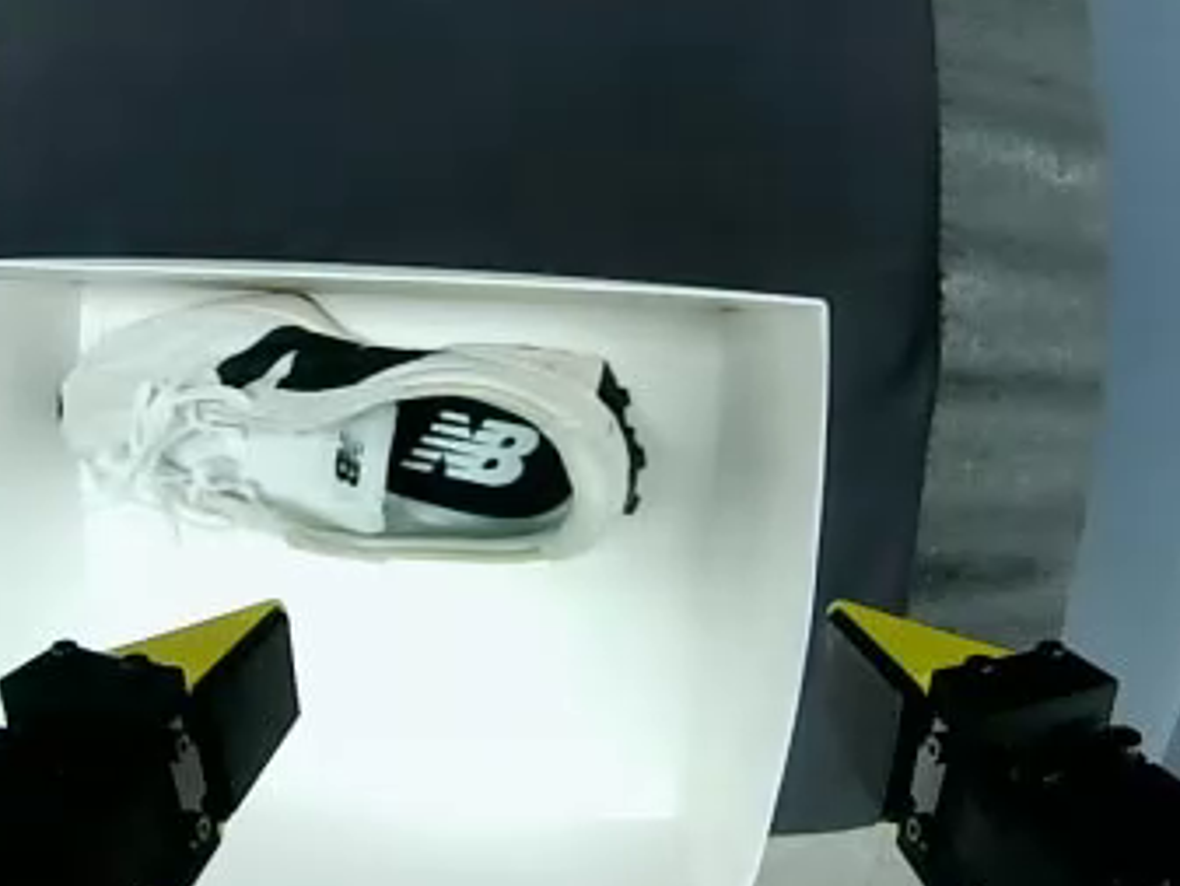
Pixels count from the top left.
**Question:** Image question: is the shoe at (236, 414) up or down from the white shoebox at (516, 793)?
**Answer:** Up.

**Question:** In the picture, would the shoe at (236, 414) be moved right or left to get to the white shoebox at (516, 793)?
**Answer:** Right.

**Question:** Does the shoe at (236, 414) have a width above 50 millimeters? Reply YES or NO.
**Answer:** YES.

